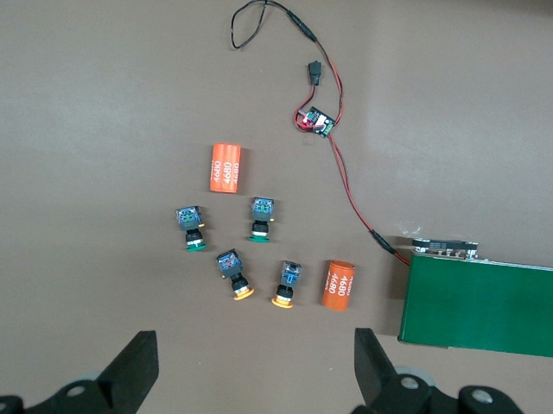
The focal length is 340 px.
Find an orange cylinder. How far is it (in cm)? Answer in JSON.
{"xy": [340, 271], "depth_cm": 57.6}
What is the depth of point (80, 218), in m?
0.609
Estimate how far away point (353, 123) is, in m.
0.588
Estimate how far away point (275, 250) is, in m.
0.617
